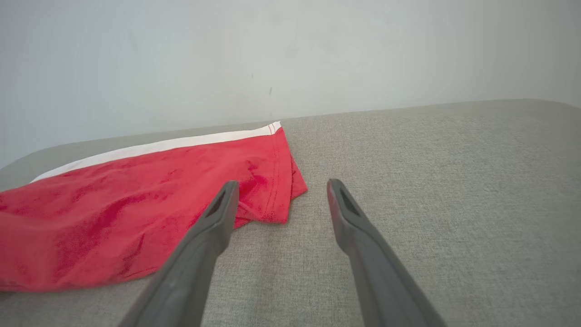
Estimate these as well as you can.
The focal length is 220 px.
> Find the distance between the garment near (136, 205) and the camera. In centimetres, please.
18.8 centimetres
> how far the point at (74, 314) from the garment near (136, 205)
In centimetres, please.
8.9 centimetres
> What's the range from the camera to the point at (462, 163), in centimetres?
20.8 centimetres
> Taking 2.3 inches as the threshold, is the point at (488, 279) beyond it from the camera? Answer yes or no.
Yes
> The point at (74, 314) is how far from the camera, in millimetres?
150 millimetres
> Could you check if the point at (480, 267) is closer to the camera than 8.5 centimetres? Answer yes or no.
No
